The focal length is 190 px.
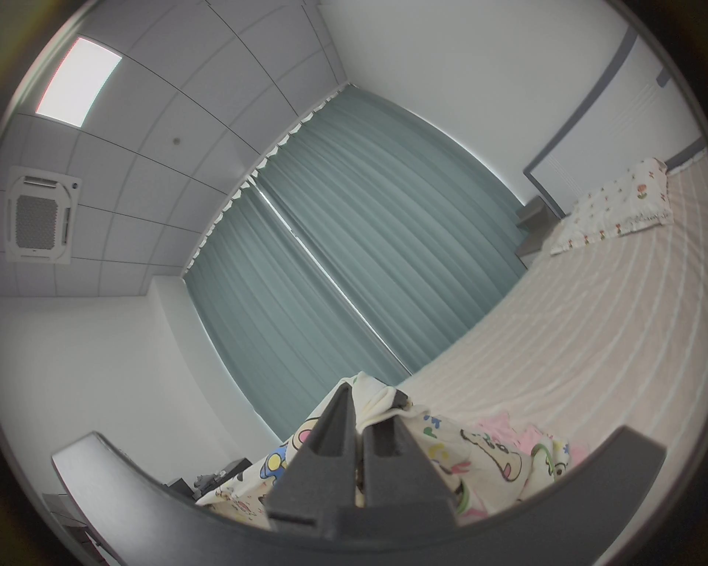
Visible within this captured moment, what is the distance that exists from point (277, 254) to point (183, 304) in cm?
157.3

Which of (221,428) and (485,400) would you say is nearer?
(485,400)

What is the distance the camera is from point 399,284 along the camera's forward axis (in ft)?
4.727

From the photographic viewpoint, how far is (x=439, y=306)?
135.9 centimetres

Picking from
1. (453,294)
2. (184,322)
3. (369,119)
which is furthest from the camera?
(184,322)

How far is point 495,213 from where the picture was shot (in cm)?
126.7

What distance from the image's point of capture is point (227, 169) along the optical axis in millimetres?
1605

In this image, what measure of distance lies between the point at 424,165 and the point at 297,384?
227.9cm

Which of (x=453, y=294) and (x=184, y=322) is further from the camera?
(x=184, y=322)

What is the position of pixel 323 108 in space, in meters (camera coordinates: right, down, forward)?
(-0.338, -1.964, 1.652)

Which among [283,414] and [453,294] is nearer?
[453,294]

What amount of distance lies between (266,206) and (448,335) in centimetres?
205.9

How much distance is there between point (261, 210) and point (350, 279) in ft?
3.948

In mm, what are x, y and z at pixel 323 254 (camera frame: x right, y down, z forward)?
(-252, -246, 1596)

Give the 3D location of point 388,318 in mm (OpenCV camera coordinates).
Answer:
(267, 272, 1456)

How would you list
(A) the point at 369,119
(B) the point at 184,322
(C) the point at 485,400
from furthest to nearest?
(B) the point at 184,322, (A) the point at 369,119, (C) the point at 485,400

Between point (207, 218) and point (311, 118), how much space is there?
168.6 cm

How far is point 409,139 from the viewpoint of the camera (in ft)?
4.668

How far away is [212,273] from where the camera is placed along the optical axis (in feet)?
6.482

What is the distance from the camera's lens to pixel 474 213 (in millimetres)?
1308

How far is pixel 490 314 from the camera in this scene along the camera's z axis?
37.79 inches

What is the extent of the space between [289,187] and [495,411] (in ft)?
7.000

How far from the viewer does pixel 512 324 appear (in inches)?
27.78
